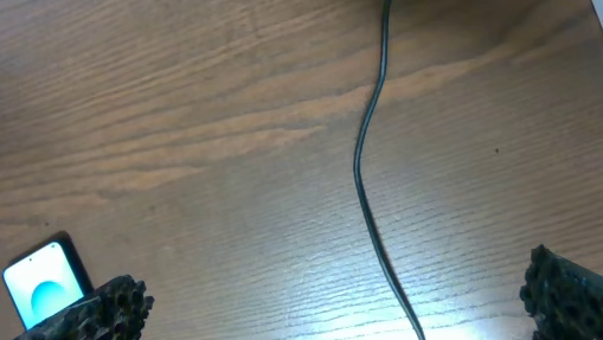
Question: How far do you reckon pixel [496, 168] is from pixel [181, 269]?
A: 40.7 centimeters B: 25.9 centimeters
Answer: B

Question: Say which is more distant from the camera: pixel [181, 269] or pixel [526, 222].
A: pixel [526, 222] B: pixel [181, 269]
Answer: B

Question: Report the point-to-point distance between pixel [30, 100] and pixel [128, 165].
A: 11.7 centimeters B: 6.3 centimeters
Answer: A

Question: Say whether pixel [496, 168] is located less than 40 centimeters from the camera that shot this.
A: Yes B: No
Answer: A

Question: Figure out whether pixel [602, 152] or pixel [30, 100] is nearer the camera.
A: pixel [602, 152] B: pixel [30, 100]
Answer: A

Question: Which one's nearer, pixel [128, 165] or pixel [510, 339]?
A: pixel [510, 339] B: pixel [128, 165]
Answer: A

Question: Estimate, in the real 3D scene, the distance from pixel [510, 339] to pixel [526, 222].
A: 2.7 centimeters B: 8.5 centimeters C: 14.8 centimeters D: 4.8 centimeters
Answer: B

